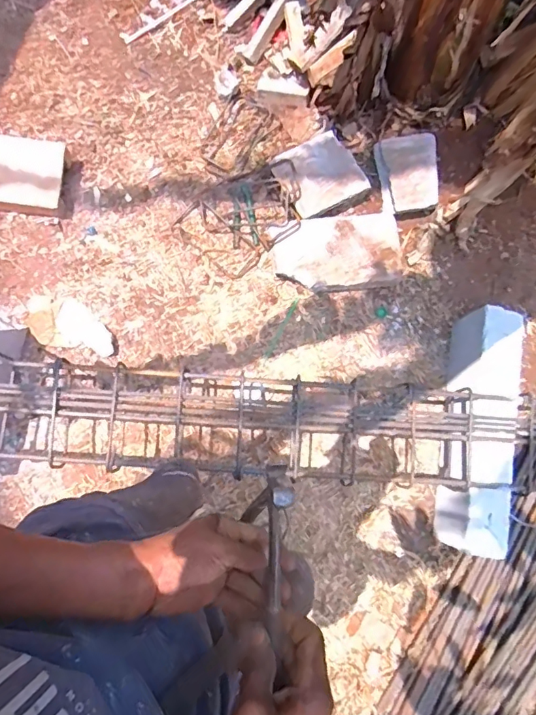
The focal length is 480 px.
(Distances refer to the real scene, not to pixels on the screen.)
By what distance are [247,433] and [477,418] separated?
1.839 ft

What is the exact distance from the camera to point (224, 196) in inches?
52.76

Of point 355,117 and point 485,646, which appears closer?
point 485,646

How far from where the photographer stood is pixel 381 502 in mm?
1247

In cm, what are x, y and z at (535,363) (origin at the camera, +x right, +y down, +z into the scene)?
(72.6, 1.5, 131.0)

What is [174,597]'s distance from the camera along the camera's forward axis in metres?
0.379

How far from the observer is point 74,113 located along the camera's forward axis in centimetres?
134.7

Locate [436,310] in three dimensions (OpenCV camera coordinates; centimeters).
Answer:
(45.9, -12.9, 131.0)

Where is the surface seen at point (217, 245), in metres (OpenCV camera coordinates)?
(-0.138, -0.309, 1.329)

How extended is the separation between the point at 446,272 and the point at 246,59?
826mm

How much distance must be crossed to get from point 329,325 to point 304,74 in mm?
675

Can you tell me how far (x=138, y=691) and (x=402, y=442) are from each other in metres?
1.054

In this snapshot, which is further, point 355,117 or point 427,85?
point 355,117

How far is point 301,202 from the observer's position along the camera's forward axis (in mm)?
1286

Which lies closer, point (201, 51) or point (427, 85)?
point (427, 85)

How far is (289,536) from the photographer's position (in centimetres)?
119.7

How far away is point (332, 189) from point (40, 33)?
0.918 meters

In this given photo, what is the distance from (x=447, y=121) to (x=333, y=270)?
48.4 cm

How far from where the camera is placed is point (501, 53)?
3.745ft

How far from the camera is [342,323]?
1307 mm

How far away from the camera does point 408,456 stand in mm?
1273
